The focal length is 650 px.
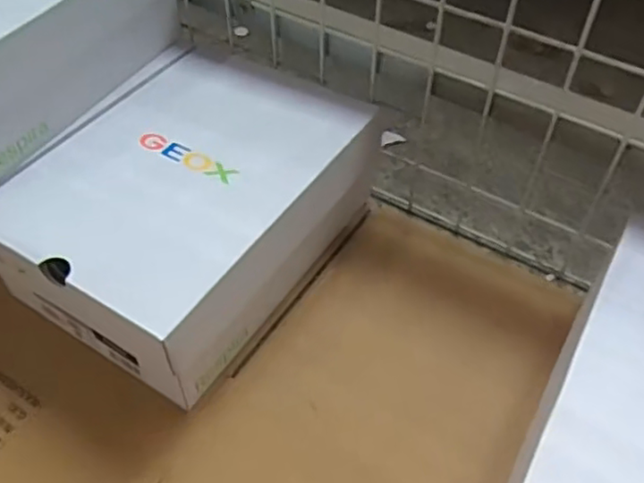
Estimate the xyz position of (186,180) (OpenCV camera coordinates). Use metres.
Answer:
(-0.121, -0.055, 0.583)

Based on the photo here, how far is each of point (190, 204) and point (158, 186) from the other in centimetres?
3.9

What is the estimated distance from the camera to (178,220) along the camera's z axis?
1.810 feet

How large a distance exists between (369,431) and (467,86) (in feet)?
1.021

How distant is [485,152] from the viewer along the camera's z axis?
2.571 feet

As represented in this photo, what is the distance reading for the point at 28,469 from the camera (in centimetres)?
53.2

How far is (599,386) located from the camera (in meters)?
0.447

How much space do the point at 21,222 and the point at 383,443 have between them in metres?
0.354

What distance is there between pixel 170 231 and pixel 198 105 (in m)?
0.170

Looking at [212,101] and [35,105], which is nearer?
[35,105]

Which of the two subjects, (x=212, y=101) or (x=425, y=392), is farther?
(x=212, y=101)

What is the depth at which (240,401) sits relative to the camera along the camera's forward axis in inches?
22.40

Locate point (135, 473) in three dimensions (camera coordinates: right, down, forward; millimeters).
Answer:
(-150, 187, 527)

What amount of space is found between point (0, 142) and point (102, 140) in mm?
87

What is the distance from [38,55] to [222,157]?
0.180 metres

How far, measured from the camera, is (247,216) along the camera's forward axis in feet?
1.778

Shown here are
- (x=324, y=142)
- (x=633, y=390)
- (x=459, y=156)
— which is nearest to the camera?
(x=633, y=390)

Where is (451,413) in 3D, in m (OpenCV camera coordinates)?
(0.109, 0.146, 0.553)

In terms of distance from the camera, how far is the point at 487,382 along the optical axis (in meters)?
0.566

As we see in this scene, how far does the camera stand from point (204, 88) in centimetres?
67.0

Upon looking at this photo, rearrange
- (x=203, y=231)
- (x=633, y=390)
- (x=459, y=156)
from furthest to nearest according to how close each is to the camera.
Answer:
(x=459, y=156), (x=203, y=231), (x=633, y=390)

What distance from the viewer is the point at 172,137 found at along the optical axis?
24.51 inches

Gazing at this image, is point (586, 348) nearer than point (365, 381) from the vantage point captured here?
Yes
